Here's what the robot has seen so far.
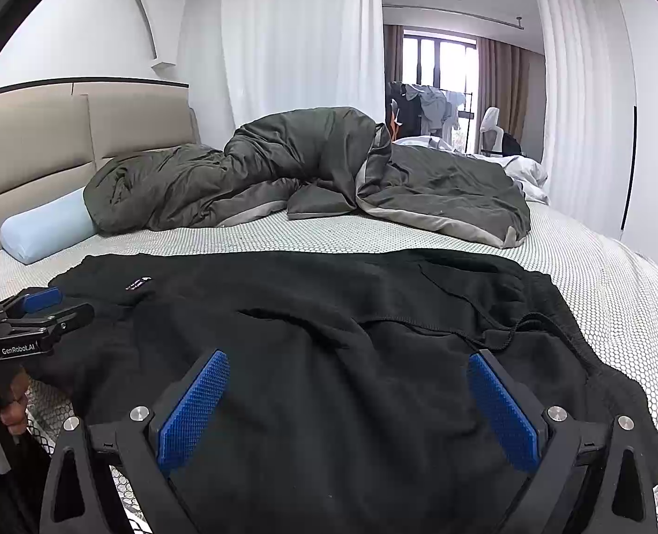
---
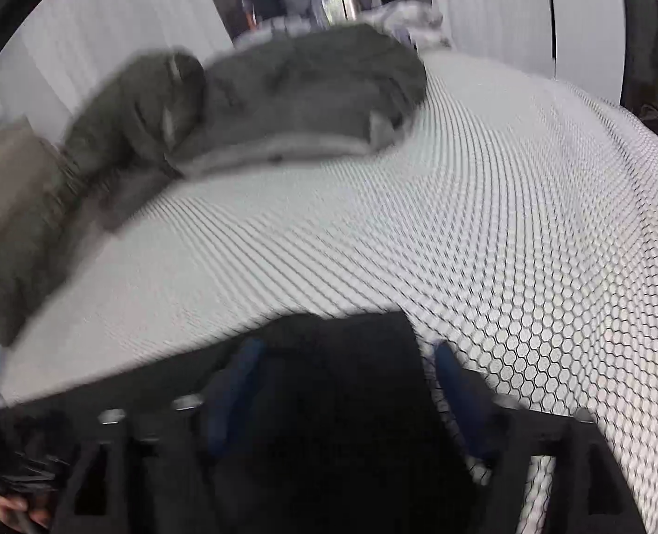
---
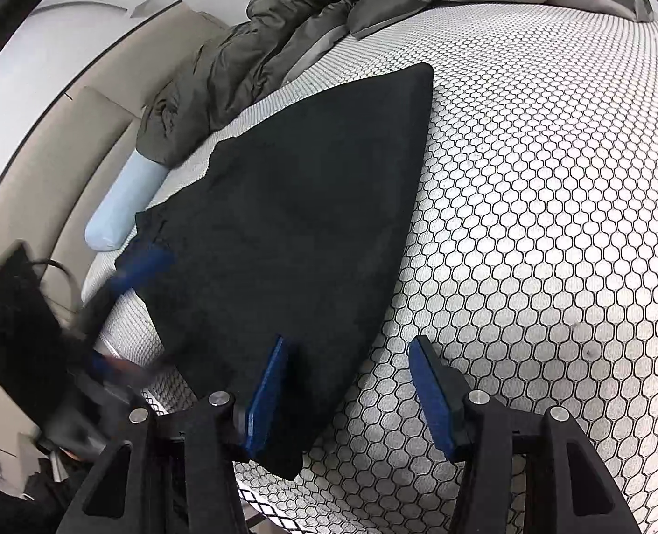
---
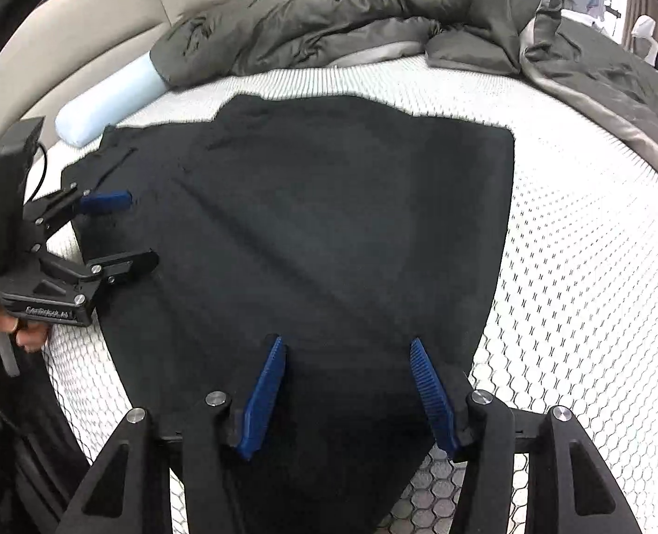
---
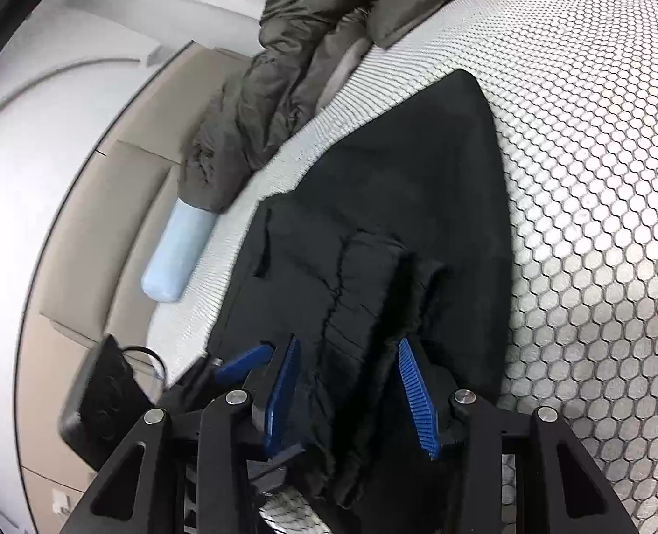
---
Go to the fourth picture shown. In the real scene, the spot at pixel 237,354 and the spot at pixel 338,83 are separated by 42 cm, point to point.
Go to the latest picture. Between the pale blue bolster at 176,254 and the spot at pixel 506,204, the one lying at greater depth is the pale blue bolster at 176,254.
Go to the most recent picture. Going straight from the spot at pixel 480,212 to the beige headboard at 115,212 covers 127 cm.
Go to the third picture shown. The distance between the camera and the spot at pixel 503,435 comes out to 5 cm.
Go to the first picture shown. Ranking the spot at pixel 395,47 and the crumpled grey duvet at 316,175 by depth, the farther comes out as the spot at pixel 395,47.
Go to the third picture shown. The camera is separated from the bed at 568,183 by 12 cm.
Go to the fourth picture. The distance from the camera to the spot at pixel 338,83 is 38 cm.
